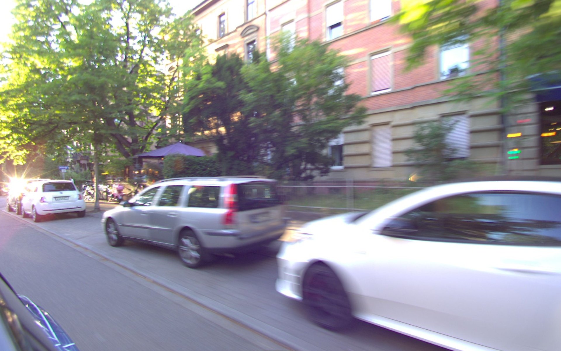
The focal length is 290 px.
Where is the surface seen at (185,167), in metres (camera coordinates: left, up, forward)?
(4.61, 0.33, 14.80)

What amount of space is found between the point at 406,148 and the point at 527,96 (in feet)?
16.2

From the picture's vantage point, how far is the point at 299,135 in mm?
11154

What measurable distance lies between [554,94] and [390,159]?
21.9ft

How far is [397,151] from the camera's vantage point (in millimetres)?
13976

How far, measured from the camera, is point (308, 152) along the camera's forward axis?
12.3m

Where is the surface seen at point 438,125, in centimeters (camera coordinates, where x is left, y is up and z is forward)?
(-709, 209, 1272)

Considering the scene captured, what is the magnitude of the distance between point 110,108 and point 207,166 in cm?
515

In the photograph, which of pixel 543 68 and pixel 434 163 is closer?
pixel 543 68

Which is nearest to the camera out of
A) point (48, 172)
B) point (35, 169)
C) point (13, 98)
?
point (13, 98)

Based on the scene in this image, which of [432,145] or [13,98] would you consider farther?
[13,98]

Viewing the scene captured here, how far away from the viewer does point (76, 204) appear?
11.4 metres

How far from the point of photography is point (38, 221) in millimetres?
10651

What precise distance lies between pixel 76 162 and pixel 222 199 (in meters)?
51.1

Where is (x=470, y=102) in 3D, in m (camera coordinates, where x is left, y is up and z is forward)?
(-7.96, 2.87, 11.96)

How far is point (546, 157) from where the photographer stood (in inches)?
425

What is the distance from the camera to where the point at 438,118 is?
12.8 metres

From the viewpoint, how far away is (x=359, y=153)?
50.0ft

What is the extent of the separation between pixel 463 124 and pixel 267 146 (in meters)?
8.40

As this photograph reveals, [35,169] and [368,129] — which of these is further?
[35,169]

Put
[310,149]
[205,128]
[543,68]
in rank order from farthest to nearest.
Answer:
[205,128] → [310,149] → [543,68]

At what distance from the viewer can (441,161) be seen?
12.7 m

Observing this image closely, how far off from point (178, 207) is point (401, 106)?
12.2 m
